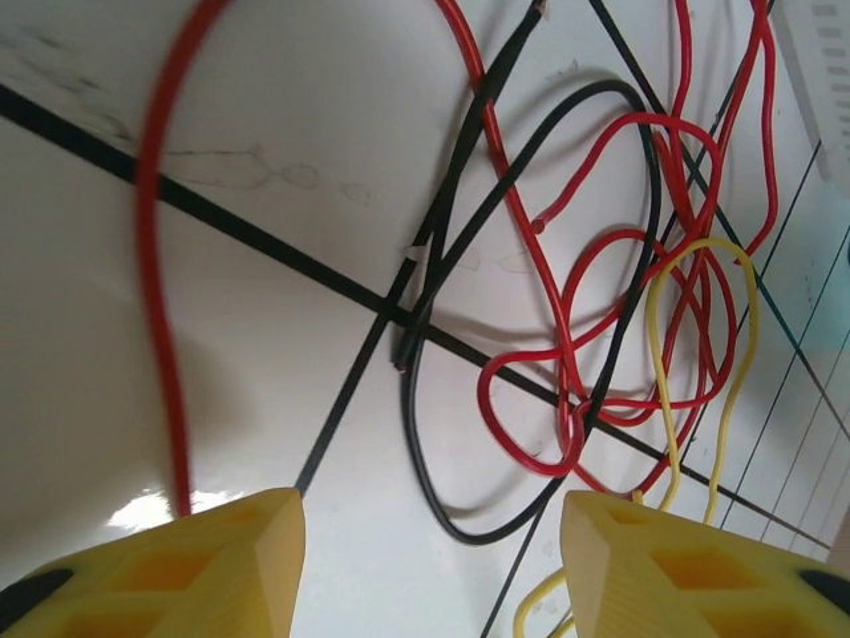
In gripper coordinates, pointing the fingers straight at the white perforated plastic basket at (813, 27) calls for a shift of 14.2 cm right and 8.4 cm up.
